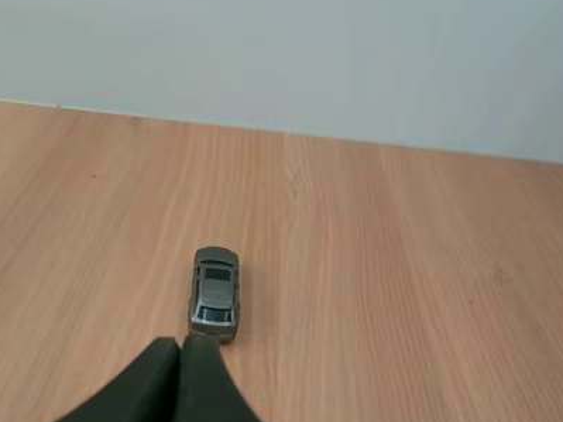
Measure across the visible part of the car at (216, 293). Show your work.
Actual size ≈ 2.3 cm
Edge pixels: (193, 292), (238, 295)
Size in the image = √((238 - 193)² + (295 - 292)²) = 45 px
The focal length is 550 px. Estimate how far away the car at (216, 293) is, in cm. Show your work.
Distance from the camera = focal length × actual size / size in the image = 550 × 2.3 / 45 = 28.1 cm
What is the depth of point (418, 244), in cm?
37.0
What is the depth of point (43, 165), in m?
0.41
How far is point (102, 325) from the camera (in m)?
0.29
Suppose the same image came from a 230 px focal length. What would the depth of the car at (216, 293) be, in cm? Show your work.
Distance from the camera = focal length × actual size / size in the image = 230 × 2.3 / 45 = 11.8 cm
